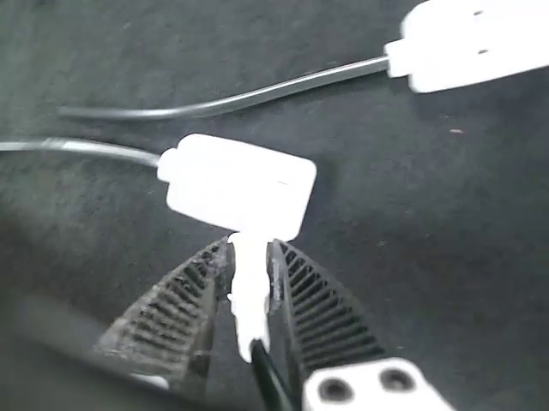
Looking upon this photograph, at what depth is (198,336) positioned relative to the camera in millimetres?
92

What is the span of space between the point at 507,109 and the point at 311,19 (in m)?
0.08

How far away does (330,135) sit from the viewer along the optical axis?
0.16 m

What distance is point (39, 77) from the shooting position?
0.16 m

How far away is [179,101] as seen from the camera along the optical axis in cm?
16.2

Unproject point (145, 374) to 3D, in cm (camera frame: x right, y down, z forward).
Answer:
(-2.8, 3.4, 7.9)

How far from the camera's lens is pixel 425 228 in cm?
16.3

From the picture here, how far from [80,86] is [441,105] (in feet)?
0.49

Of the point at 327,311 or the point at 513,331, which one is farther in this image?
the point at 513,331

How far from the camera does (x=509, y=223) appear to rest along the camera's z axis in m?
0.16

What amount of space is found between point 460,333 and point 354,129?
10.2 cm

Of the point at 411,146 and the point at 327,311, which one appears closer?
the point at 327,311

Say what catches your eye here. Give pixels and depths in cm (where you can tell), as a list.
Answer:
- narrow white plug [250,292]: 12.4 cm
- grey cable [78,148]
- white outlet socket block [236,183]

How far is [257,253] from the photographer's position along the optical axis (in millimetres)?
132

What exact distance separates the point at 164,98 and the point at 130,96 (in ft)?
0.05

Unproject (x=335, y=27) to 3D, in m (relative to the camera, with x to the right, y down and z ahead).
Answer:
(0.021, -0.069, 0.151)

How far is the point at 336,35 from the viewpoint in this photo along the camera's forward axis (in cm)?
15.1
